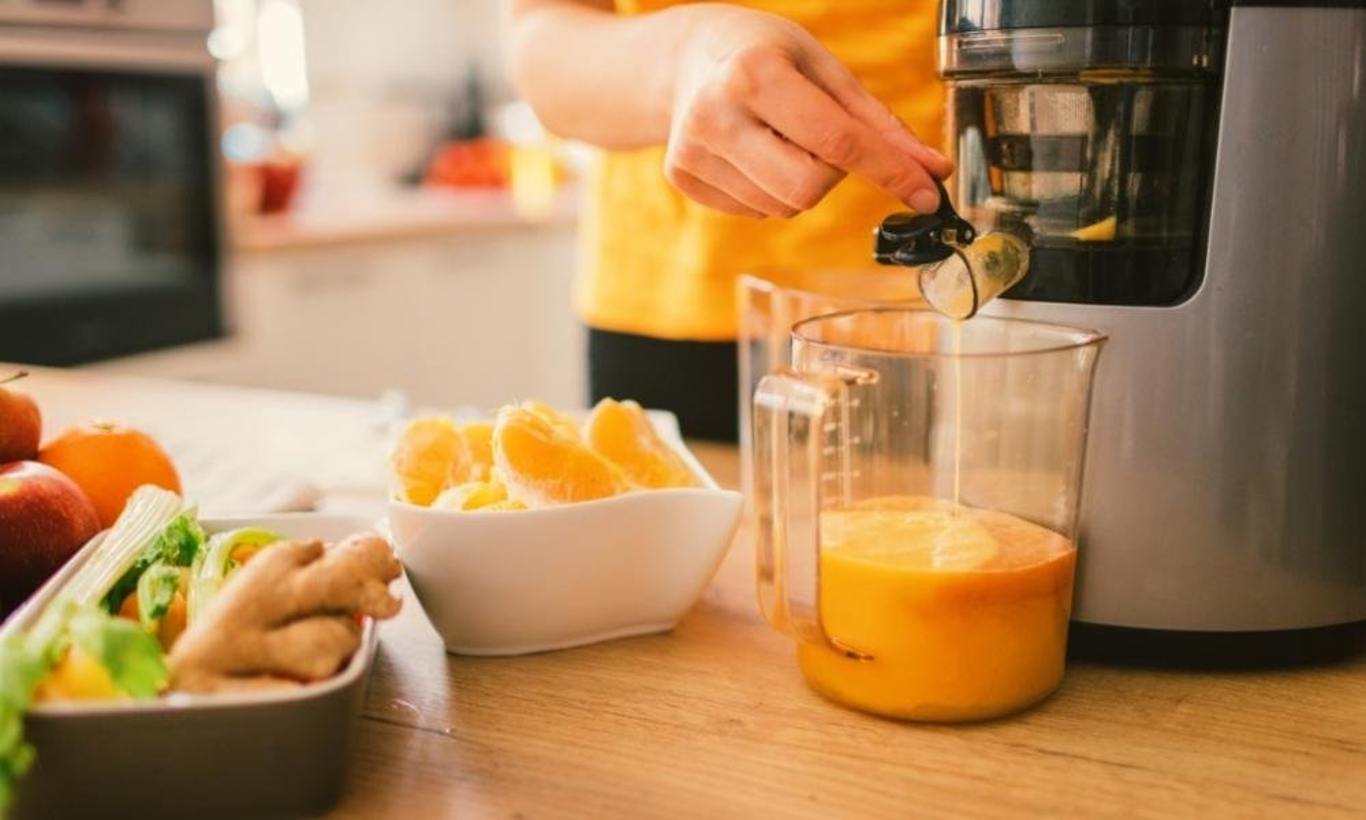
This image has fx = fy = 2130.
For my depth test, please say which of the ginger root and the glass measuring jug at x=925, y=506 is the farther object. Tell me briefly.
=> It's the glass measuring jug.
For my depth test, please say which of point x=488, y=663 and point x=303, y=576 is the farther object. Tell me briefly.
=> It's point x=488, y=663.
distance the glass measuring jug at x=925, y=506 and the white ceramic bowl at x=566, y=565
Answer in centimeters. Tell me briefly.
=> I'd say 14.6 cm.
